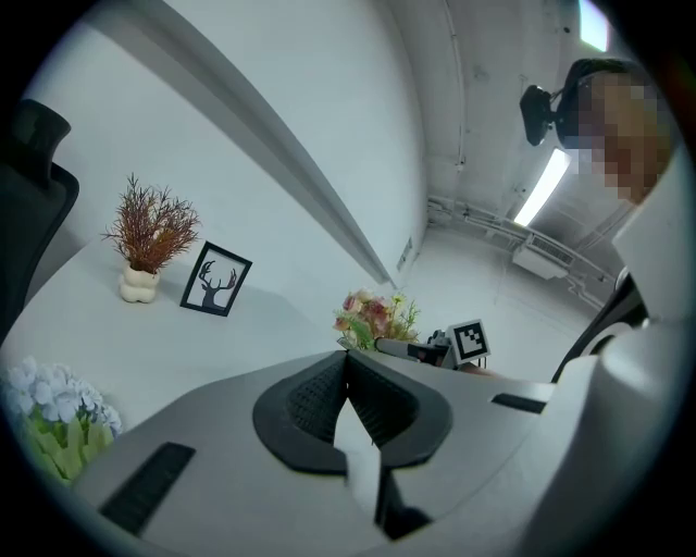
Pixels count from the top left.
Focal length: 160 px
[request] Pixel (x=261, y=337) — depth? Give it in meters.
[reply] Approximately 0.483 meters.
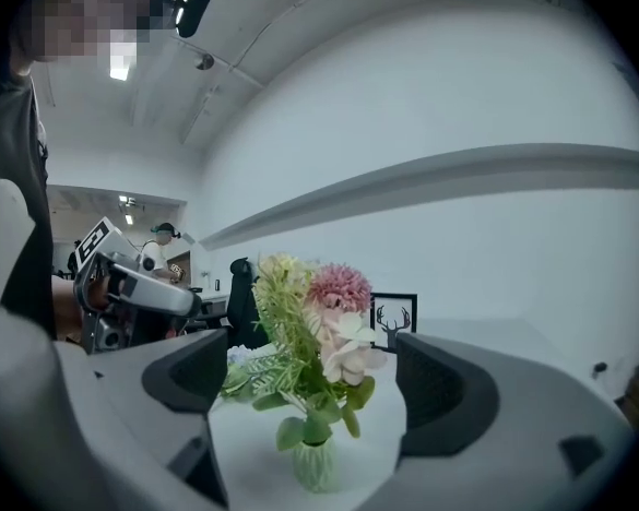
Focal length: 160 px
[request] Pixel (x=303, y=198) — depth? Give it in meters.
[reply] Approximately 1.013 meters.
